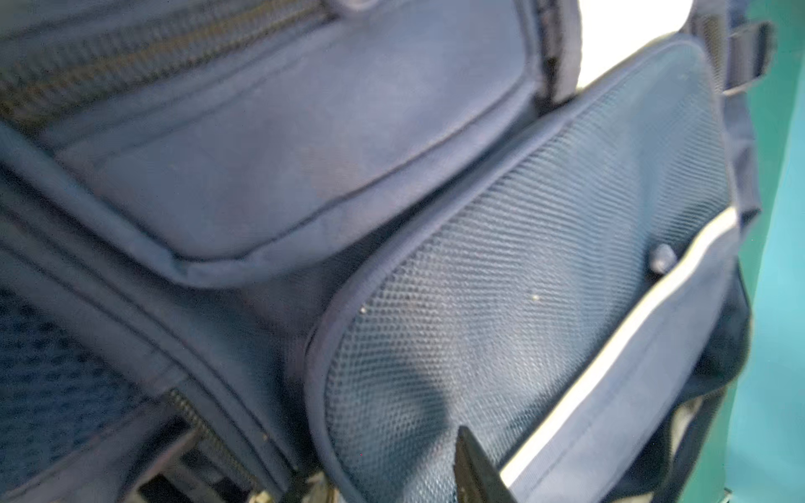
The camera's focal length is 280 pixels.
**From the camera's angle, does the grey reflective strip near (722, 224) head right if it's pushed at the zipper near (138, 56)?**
no

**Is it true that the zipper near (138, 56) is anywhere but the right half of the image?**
yes

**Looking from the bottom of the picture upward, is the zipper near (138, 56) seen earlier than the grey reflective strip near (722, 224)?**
no

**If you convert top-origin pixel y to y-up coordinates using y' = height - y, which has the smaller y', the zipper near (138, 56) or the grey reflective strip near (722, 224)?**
the grey reflective strip

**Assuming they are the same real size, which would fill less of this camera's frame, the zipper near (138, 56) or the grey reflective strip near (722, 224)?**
the grey reflective strip

